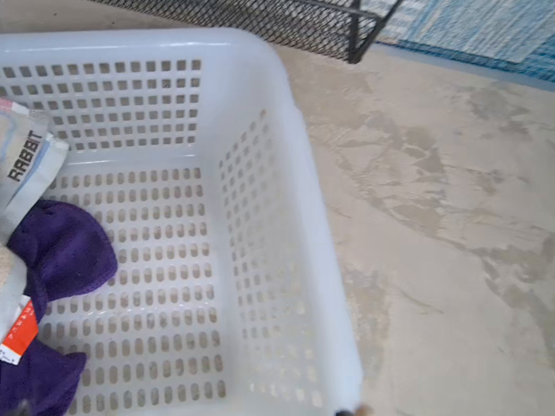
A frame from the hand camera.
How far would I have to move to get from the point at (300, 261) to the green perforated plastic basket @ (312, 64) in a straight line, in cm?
I can't answer that: there isn't a green perforated plastic basket in the photo.
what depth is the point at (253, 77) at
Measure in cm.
Depth: 23.3 centimetres.
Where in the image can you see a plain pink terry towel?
I can't answer that: there isn't a plain pink terry towel in the photo.
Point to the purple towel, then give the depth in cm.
(63, 250), 23.6 centimetres
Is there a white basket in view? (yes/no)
yes
